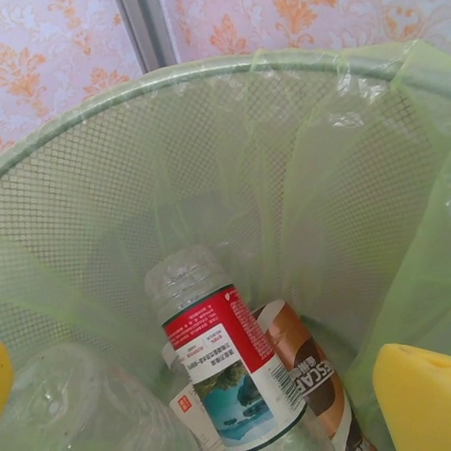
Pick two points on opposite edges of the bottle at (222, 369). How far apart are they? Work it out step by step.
True span ≈ 5.4 cm
Edge pixels: (194, 387), (267, 342)
Span in the image = √((267 - 194)² + (387 - 342)²) = 86 px
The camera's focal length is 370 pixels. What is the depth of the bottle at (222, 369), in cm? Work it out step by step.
Depth = focal length × true span / span in the image = 370 × 5.4 / 86 = 23.2 cm
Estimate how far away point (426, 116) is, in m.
0.138
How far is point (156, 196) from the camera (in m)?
0.226
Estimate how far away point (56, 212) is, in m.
0.195
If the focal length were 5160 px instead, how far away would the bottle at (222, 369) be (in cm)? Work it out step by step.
Depth = focal length × true span / span in the image = 5160 × 5.4 / 86 = 324.0 cm
